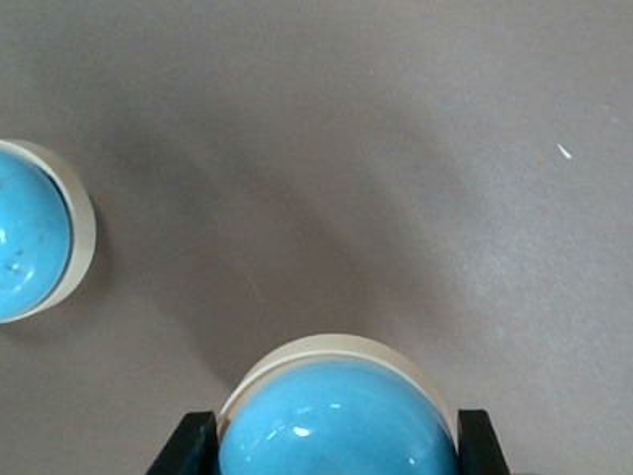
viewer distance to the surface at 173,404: 9 inches
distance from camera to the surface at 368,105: 8 inches
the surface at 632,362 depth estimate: 9 inches
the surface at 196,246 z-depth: 9 inches
